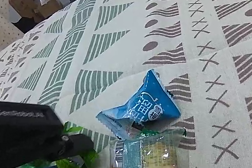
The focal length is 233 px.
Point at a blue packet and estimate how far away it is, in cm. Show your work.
Position in the image: (143, 108)
Endpoints: (115, 134), (166, 91)
Span in the image = sqrt((166 - 115)**2 + (134 - 91)**2) = 67 px
Physical span ~ 5.5 cm
Distance = focal length * physical span / span in the image = 233 * 5.5 / 67 = 19.1 cm
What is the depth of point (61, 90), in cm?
29.8
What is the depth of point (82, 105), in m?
0.26
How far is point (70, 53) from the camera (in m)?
0.35
